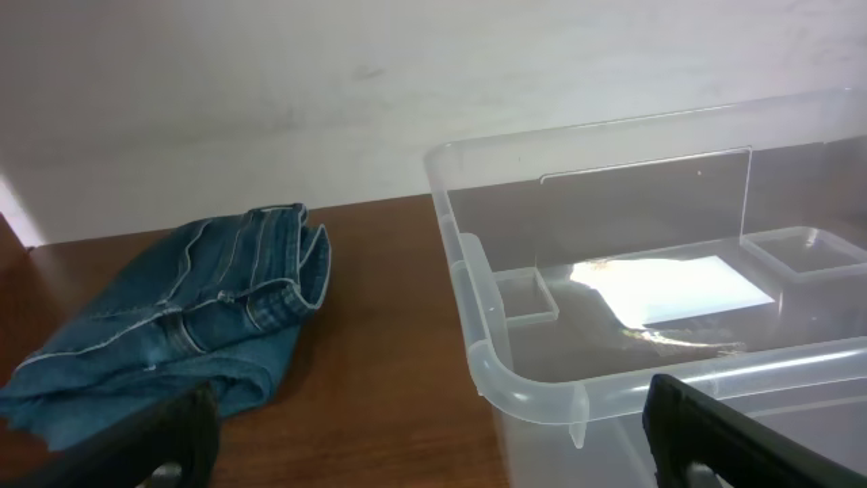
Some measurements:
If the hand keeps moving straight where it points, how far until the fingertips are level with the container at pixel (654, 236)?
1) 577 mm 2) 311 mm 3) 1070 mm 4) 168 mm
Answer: 2)
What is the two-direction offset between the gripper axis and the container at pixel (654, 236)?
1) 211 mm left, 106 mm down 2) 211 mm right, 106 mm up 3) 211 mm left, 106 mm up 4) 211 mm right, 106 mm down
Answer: 4)
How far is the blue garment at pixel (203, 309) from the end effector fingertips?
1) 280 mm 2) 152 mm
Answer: 1)
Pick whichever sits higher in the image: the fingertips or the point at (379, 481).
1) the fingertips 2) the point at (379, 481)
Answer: 1)
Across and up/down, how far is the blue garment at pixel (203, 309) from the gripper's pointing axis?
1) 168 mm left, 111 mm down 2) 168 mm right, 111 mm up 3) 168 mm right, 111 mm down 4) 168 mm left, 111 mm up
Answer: 1)
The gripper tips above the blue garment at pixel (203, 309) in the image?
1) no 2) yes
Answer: 1)
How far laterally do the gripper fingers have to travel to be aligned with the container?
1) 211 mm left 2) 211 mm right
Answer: 2)
